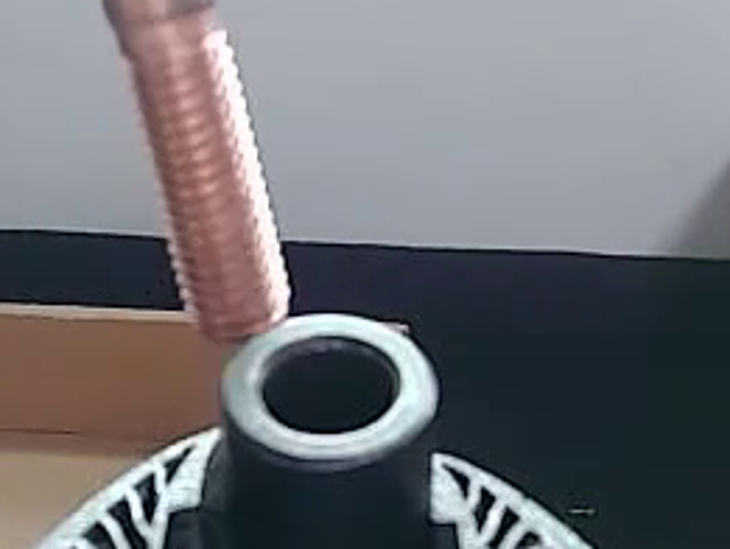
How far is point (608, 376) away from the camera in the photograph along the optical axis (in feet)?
1.356

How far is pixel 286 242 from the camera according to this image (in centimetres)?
50.6

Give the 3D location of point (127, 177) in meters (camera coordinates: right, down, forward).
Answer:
(-0.093, -0.038, 0.497)

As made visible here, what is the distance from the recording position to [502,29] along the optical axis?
450 millimetres

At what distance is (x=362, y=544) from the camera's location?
0.113m

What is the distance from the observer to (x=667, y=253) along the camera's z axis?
0.483 m

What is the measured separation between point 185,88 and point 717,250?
0.406 meters

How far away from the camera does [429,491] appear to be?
0.118m

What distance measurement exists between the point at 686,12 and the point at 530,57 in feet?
0.183

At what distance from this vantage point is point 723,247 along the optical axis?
0.479 metres

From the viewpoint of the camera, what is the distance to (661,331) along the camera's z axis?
1.429 feet

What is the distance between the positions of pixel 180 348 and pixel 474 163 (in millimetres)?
152

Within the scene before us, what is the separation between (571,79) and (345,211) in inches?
3.97

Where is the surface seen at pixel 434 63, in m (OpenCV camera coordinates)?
(0.025, -0.077, 0.460)

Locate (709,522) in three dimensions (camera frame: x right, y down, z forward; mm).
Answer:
(93, 67, 346)

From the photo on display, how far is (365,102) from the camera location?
1.544ft
